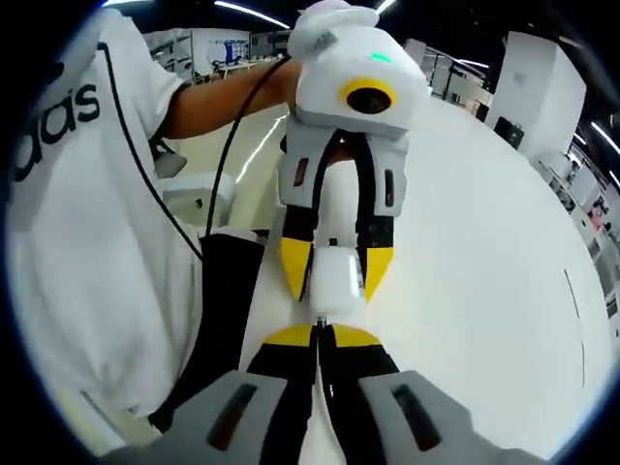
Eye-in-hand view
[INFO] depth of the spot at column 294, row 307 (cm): 15.2
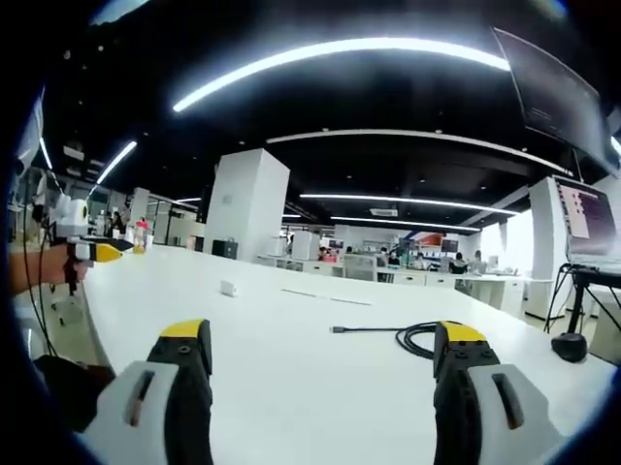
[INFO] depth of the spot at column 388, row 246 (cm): 544.8
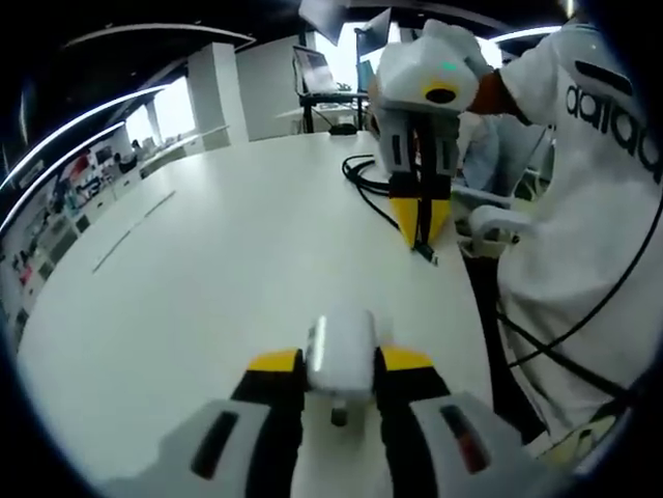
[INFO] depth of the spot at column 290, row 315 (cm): 15.7
